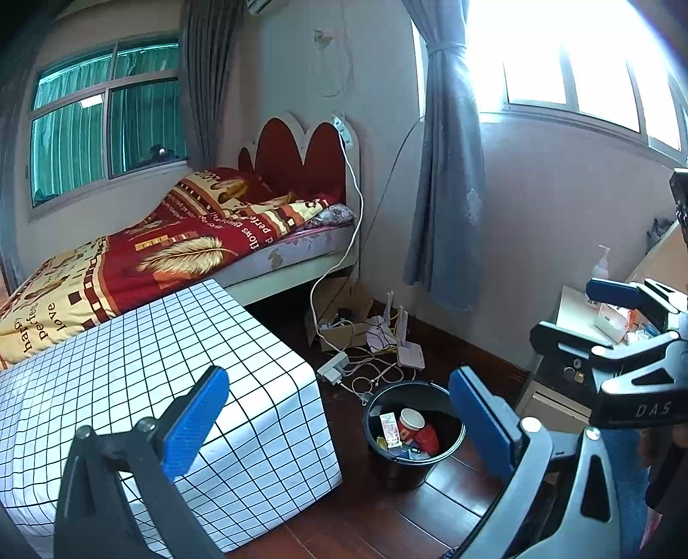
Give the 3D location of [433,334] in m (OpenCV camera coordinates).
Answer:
(0.433, 0.182, 1.108)

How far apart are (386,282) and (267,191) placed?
0.984 metres

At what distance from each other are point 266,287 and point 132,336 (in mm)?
570

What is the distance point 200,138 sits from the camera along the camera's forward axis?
1.683 metres

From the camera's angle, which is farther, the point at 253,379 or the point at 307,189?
the point at 307,189

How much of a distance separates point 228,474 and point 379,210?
43.82 inches

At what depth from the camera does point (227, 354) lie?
0.442m

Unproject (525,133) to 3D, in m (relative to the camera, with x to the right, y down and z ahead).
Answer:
(0.616, -0.519, 0.569)

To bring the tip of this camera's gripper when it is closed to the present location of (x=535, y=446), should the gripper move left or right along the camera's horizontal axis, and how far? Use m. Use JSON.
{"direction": "right", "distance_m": 0.063}

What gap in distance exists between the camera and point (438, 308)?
1067 millimetres

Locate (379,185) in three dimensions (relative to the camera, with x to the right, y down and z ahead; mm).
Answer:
(191, -479, 1086)

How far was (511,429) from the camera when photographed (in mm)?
65

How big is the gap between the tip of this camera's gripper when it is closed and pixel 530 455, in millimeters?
100

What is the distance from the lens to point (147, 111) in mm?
1730

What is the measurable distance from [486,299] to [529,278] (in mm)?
198

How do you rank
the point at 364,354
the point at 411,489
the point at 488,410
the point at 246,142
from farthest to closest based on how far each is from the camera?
1. the point at 246,142
2. the point at 364,354
3. the point at 411,489
4. the point at 488,410

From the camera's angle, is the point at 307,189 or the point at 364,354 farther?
the point at 307,189

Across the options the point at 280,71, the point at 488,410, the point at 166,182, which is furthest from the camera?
the point at 166,182

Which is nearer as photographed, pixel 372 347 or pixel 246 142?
pixel 372 347

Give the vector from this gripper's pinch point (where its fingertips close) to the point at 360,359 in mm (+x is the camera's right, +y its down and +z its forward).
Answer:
(97, 234, 921)

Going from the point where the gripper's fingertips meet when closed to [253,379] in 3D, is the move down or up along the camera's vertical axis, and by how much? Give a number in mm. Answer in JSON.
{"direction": "down", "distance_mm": 100}

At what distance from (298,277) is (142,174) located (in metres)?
1.726

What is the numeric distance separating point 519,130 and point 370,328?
1.031 metres

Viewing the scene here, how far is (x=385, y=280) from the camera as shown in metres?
1.246

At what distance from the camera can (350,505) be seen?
525mm

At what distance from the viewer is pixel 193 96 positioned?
57.70 inches

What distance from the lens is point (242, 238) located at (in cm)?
86.6
